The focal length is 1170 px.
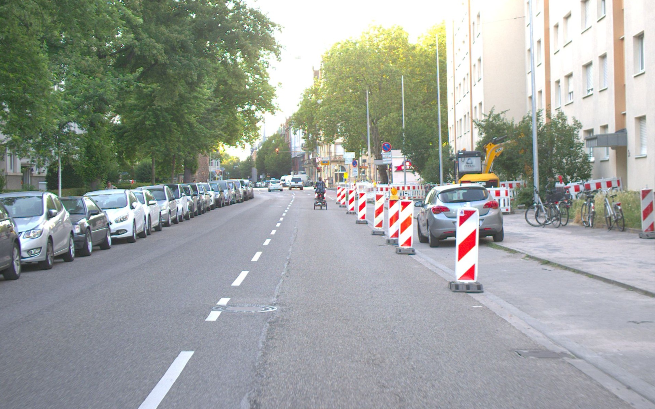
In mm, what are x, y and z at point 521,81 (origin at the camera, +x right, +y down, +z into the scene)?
(11715, -7069, 69979)

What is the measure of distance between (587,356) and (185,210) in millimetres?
34721

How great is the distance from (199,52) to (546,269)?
120 ft

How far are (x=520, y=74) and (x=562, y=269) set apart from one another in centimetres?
5114

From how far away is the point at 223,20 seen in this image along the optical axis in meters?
55.9

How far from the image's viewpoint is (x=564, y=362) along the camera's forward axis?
406 inches

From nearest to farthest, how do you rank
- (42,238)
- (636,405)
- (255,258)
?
(636,405) < (42,238) < (255,258)

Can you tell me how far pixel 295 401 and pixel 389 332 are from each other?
12.9ft

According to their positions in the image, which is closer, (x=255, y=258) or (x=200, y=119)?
(x=255, y=258)

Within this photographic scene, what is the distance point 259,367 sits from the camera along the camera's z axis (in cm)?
975

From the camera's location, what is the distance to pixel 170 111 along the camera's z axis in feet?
236

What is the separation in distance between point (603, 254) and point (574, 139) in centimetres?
2590

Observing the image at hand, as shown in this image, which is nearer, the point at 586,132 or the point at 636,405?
the point at 636,405

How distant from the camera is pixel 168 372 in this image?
9432 millimetres

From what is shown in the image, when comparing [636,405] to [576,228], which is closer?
[636,405]

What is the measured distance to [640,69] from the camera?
4056cm

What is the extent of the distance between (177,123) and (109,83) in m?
25.4

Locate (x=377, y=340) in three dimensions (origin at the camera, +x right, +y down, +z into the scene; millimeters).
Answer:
(510, 1368, 11489)

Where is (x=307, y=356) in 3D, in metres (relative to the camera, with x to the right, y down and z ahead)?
(-0.16, 1.38, 10.44)

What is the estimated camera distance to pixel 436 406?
8.26m

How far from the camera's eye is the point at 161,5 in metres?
53.9

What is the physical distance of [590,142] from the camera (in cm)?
4510

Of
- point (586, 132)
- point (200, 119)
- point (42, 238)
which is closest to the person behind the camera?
point (42, 238)
